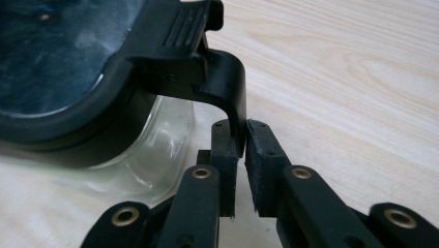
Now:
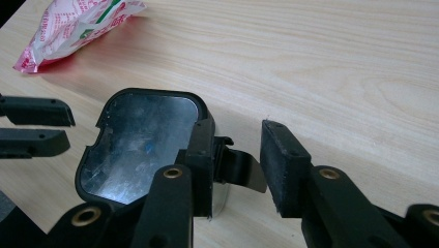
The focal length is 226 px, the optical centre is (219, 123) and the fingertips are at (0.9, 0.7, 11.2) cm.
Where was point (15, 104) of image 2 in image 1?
out of view
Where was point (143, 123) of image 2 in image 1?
out of view
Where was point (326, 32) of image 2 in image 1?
[307, 5]
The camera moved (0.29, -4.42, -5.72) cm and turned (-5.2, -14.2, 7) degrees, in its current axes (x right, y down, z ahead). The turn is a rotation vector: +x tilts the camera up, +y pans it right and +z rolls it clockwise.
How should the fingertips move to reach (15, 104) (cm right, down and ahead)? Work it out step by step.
In image 1: out of view, so can't triangulate
Estimated depth ≈ 15.3 cm
Right of the camera ≈ -14.0 cm
Down from the camera ≈ -1.3 cm
Offset = (right, down, depth) - fingertips = (-14.0, -1.3, 15.3) - (0.9, 0.7, 11.2) = (-14.9, -2.0, 4.1) cm
If I closed now, would that point be between the fingertips? no
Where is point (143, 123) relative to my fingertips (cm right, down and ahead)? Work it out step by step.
In image 1: out of view, so can't triangulate
Estimated depth ≈ 13.7 cm
Right of the camera = (x - centre x) * depth / focal length = (143 - 219) * 13.7 / 226 = -4.6 cm
Down from the camera = (y - centre y) * depth / focal length = (123 - 123) * 13.7 / 226 = 0.0 cm
Offset = (right, down, depth) - fingertips = (-4.6, 0.0, 13.7) - (0.9, 0.7, 11.2) = (-5.5, -0.7, 2.5) cm
If I closed now, would that point be between the fingertips? no
